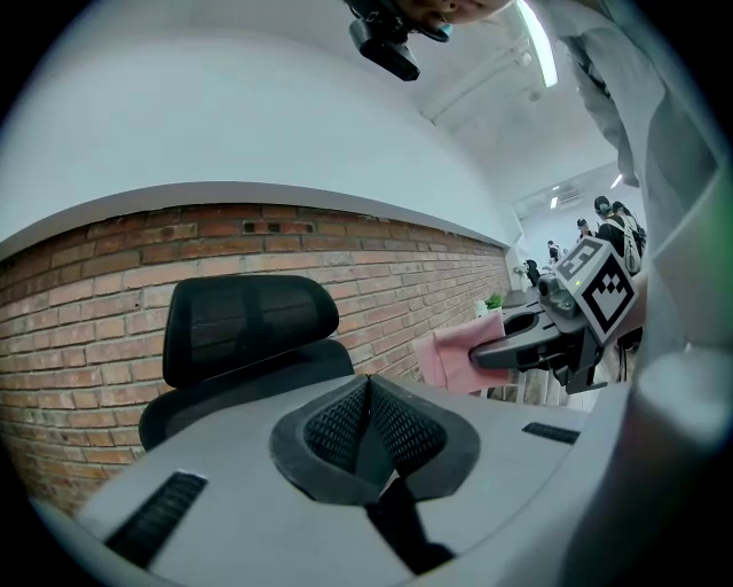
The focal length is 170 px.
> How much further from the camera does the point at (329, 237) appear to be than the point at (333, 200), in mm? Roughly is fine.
Around 81 mm, I think.
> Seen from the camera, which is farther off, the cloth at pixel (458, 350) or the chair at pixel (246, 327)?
I'd go with the chair.
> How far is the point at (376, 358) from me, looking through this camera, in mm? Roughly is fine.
Around 639 mm.
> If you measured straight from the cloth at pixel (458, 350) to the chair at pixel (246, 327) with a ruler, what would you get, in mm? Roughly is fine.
I get 337 mm.
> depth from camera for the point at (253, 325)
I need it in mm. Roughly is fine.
It's roughly 284 mm from the lens.
